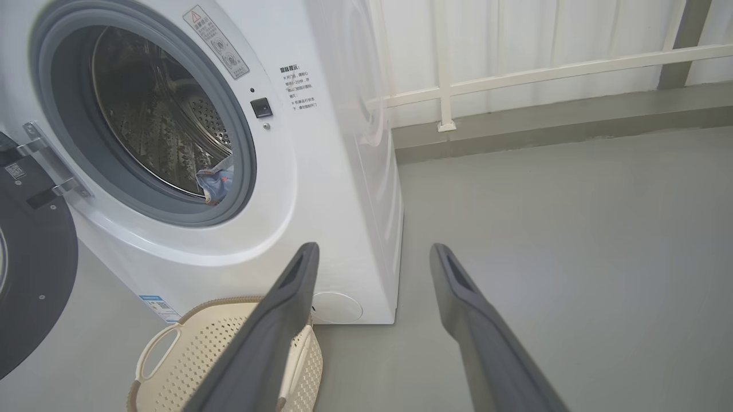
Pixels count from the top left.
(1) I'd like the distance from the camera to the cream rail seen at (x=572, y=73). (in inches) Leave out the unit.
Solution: 41.8
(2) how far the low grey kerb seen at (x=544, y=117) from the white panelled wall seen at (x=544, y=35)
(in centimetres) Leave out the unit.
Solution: 29.6
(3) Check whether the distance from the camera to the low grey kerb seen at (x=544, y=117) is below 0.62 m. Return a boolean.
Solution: False
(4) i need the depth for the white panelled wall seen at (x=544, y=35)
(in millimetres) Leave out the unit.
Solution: 1014
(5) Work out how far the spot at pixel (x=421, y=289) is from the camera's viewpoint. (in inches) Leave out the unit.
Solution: 26.1
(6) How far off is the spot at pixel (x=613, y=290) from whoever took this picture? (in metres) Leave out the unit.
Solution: 0.545
